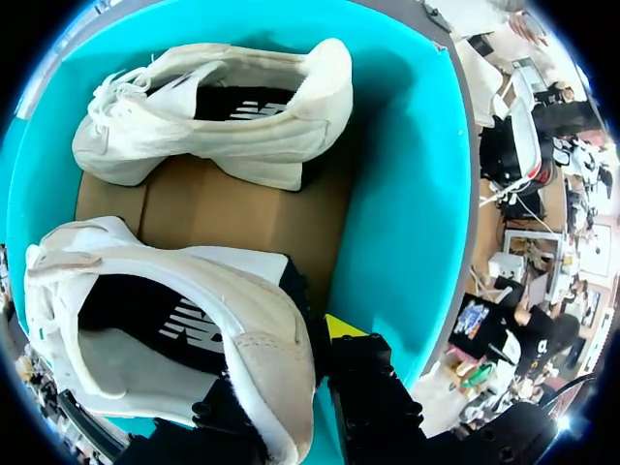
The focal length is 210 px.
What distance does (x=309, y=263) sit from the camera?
196 millimetres

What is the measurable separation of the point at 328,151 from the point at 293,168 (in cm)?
5.9

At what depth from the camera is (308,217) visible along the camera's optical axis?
192 mm

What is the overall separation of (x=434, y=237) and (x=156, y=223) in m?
0.227

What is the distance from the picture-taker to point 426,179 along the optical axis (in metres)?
0.093

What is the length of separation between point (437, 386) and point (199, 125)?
7.488 ft

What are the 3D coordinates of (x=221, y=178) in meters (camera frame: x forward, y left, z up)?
(0.175, 0.081, 0.055)

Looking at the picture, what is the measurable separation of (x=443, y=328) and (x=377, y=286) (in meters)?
0.240

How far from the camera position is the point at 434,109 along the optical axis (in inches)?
3.33

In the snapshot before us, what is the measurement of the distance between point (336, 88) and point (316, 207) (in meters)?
0.124

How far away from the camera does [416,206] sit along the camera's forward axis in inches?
3.94

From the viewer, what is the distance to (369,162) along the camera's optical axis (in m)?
0.168

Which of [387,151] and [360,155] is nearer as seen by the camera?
[387,151]

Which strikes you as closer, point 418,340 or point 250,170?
point 418,340

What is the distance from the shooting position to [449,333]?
0.253 m

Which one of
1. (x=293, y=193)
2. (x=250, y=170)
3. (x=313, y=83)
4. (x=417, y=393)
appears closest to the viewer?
(x=313, y=83)

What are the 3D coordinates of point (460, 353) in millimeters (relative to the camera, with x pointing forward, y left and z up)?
(1156, -1282, -973)

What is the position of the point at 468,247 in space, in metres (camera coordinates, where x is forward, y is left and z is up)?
(0.246, -0.248, -0.016)

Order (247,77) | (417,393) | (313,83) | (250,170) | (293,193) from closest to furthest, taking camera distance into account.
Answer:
(313,83)
(247,77)
(250,170)
(293,193)
(417,393)

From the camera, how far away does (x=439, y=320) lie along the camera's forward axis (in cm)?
7.0

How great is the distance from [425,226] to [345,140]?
0.464 ft

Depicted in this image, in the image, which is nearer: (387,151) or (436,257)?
(436,257)

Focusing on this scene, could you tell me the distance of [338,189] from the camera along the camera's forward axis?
0.643 ft
